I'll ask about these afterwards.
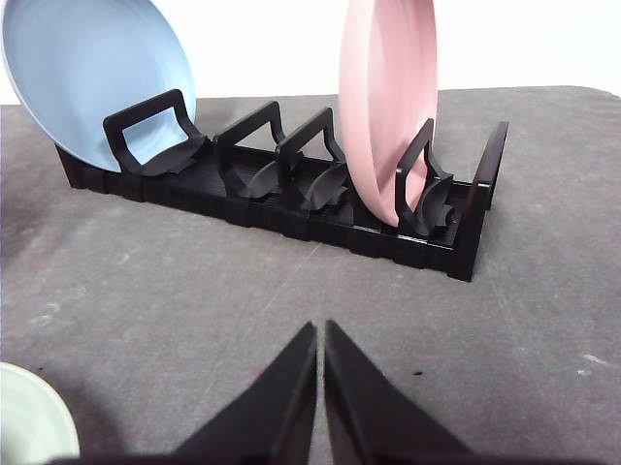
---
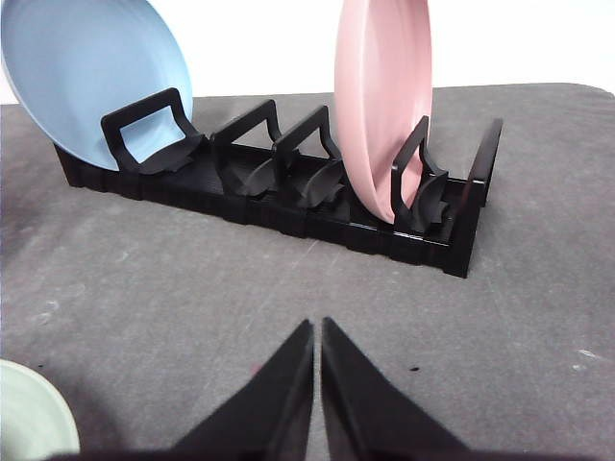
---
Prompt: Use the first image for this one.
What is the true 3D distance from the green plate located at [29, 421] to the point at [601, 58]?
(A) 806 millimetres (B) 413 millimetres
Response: (A)

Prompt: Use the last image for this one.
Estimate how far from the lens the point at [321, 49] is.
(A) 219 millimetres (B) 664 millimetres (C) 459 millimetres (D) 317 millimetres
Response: (B)

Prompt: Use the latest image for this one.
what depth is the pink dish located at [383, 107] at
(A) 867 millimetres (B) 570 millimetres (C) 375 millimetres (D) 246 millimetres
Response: (C)

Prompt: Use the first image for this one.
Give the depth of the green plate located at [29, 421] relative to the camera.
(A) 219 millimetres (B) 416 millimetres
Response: (A)

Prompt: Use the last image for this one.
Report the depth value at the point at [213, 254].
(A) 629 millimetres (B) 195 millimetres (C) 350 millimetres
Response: (C)

